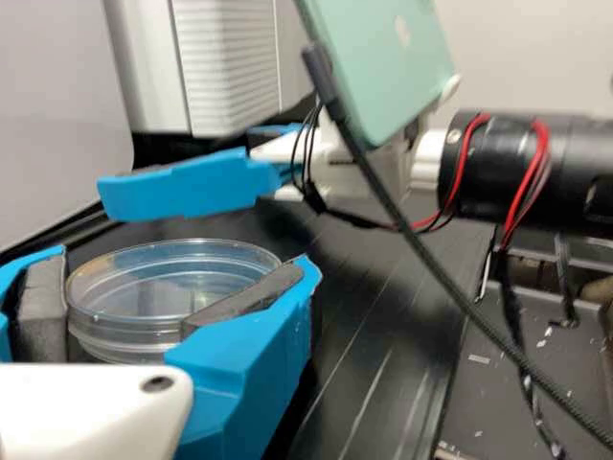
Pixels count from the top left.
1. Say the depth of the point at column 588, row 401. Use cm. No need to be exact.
31 centimeters or so.
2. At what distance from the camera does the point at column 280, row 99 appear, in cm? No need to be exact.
Somewhere near 43 centimeters.
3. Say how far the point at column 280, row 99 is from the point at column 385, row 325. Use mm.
About 298 millimeters apart.
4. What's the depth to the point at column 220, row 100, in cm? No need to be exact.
Around 33 centimeters.
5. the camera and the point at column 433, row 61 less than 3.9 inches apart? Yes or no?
No
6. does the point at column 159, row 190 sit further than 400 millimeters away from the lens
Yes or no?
No
